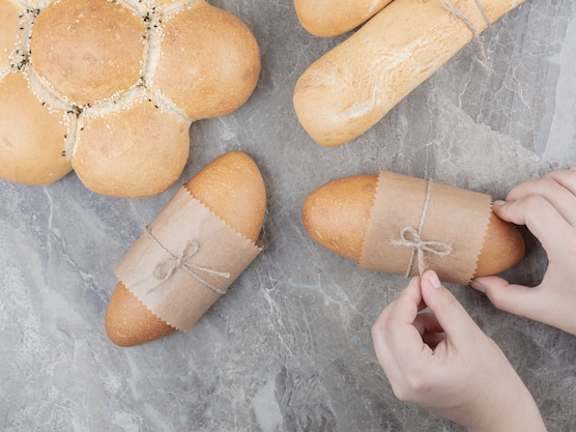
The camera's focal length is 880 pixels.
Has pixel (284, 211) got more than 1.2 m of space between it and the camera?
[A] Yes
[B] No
B
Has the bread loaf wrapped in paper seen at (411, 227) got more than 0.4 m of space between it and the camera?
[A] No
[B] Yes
B
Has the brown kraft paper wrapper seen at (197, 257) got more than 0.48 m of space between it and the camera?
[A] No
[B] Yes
B
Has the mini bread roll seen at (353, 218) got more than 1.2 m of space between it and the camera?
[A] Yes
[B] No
B
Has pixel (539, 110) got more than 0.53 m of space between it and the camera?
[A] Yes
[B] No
A
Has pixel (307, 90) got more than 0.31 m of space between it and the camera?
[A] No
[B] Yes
B
